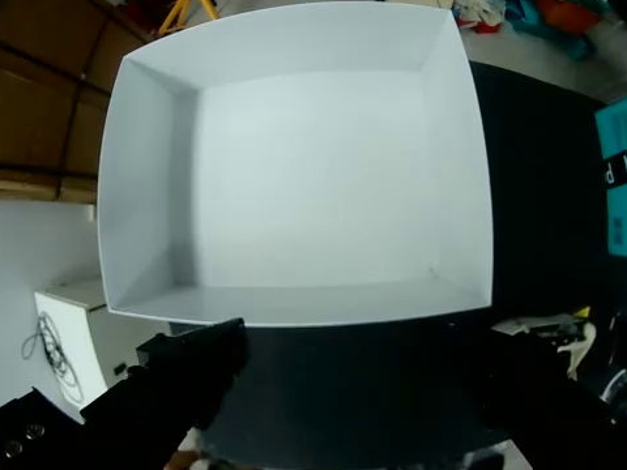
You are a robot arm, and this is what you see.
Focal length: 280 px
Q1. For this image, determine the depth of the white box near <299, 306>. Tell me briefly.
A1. The z-distance from the camera to the white box near <299, 306> is 0.27 meters.

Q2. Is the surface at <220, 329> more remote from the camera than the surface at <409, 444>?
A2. No.

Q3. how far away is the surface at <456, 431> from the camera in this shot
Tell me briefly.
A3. The surface at <456, 431> sits 0.33 meters from the camera.

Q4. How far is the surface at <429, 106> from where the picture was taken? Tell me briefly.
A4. Measured from the camera, the surface at <429, 106> is 0.31 meters away.

